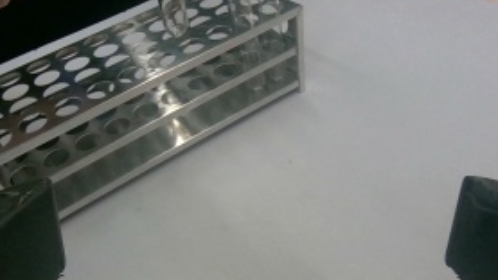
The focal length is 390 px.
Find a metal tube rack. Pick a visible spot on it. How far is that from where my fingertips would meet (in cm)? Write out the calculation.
Where the fingertips would meet: at (256, 223), depth: about 11.2 cm
Metal tube rack: at (76, 121), depth: about 23.8 cm
Ahead = object depth - fingertip depth = 23.8 - 11.2 = 12.6 cm
Right of the fingertips: about -10.0 cm
Down from the fingertips: about -5.3 cm
Total distance = sqrt(ahead^2 + right^2 + down^2) = sqrt(12.6^2 + (-10.0)^2 + (-5.3)^2) = 16.9 cm
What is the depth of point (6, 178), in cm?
25.0
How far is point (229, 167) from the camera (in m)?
0.29
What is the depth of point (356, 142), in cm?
28.2
